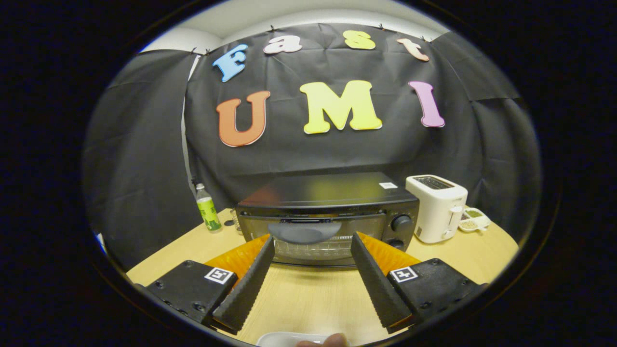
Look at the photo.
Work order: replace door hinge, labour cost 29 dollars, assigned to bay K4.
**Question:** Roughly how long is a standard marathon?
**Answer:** A standard marathon is about 42.2 kilometres long.

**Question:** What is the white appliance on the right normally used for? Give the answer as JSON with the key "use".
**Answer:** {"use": "toasting slices of bread"}

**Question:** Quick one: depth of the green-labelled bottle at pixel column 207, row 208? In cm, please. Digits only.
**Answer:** 41.9

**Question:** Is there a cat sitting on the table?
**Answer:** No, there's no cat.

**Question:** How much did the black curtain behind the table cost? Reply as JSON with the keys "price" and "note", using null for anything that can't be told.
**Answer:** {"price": null, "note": "The photo can't show what the curtain cost."}

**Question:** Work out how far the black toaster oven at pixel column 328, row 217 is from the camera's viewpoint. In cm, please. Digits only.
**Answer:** 23.1

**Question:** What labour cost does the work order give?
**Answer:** The work order gives a labour cost of 29 dollars.

